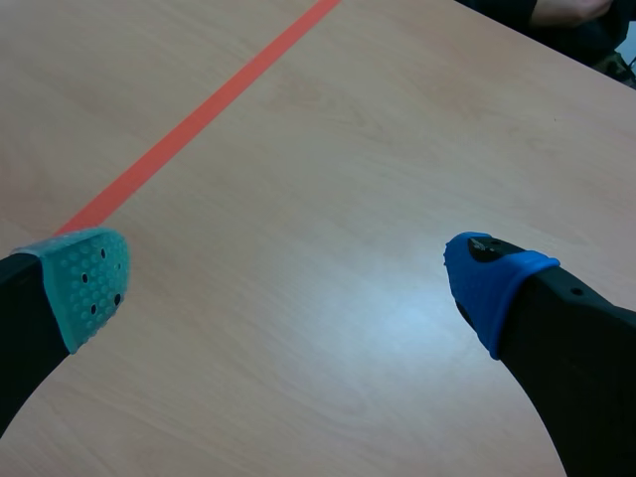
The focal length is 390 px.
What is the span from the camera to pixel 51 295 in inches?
3.36

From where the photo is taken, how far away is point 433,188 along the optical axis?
0.377m

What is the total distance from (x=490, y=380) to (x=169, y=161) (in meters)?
0.322

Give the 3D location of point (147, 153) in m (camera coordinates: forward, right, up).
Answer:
(0.343, -0.156, 0.074)

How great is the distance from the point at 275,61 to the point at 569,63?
0.393m

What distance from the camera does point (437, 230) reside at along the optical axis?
1.164 feet

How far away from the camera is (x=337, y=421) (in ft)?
0.875

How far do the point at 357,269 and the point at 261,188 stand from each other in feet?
0.364

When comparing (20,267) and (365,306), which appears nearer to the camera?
(20,267)

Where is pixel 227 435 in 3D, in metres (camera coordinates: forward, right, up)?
(0.252, -0.063, -0.130)

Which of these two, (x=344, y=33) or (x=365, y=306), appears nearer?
(x=365, y=306)

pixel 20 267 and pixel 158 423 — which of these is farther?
pixel 158 423

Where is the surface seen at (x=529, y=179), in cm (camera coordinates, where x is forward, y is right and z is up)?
(40.3, 21.4, 6.0)

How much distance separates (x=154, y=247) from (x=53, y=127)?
0.153 metres

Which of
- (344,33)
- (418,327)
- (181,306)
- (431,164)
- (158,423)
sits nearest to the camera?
(158,423)

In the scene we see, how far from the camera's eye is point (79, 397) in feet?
0.814

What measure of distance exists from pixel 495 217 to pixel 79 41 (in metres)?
0.452

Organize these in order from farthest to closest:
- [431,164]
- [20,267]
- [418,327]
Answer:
[431,164] > [418,327] > [20,267]

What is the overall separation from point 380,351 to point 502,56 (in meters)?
0.421

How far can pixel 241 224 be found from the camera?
1.068ft

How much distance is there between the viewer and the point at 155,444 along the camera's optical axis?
243mm

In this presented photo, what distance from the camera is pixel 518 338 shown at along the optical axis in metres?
0.086

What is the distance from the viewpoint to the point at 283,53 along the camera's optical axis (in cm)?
43.3
